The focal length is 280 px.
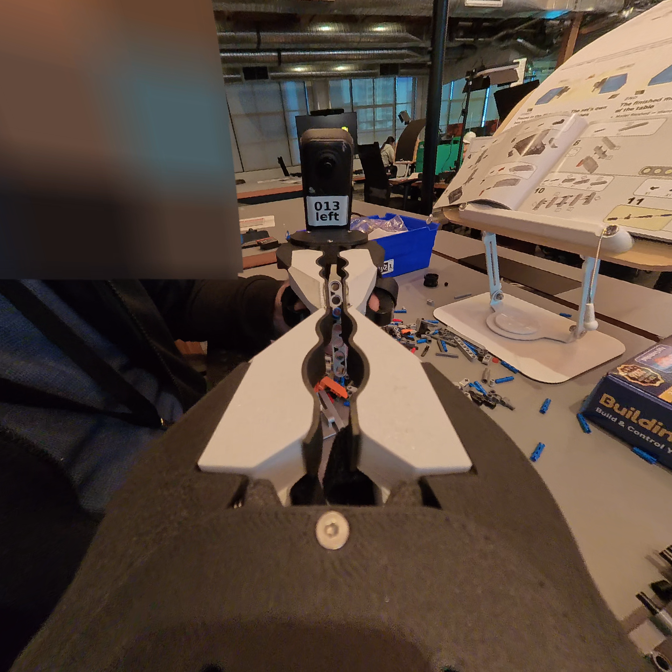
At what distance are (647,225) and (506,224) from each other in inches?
5.16

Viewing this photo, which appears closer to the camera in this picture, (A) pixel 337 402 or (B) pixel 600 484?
(B) pixel 600 484

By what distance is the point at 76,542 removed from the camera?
17.8cm

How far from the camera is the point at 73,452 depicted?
0.649 ft

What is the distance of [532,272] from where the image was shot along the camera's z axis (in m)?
0.619

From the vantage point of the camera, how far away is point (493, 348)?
40.8 centimetres

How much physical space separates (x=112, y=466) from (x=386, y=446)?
249mm

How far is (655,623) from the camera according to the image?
0.151m

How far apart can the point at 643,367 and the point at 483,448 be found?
33.2cm

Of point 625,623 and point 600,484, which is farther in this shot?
point 600,484

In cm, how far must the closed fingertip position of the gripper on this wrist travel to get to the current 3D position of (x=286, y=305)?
8.5

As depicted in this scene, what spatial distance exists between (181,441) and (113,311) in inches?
9.54

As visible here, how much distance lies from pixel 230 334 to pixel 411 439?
400 mm

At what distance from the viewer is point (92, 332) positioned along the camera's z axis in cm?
23.9

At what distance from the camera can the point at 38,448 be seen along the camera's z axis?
0.174 metres

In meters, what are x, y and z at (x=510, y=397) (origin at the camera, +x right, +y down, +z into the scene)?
(0.207, 0.073, 0.336)

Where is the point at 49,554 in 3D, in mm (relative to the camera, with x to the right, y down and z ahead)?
(-167, 127, 164)

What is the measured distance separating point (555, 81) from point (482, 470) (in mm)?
590

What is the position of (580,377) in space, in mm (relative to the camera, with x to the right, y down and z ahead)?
(304, 51, 351)

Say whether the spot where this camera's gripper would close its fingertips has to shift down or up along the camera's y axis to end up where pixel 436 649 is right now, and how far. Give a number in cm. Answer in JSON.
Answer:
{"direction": "down", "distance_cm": 5.7}

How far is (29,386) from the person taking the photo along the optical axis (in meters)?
0.185

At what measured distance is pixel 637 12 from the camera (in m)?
4.898

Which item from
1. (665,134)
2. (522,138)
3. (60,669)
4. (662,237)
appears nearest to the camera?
(60,669)

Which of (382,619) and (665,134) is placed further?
(665,134)

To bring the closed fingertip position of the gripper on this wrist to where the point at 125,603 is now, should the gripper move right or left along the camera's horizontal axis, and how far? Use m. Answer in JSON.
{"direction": "left", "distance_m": 0.031}

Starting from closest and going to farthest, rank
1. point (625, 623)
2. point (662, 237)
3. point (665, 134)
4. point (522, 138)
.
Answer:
point (625, 623) → point (662, 237) → point (665, 134) → point (522, 138)

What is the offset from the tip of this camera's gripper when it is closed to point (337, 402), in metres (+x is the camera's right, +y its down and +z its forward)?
(0.001, 0.098, 0.201)
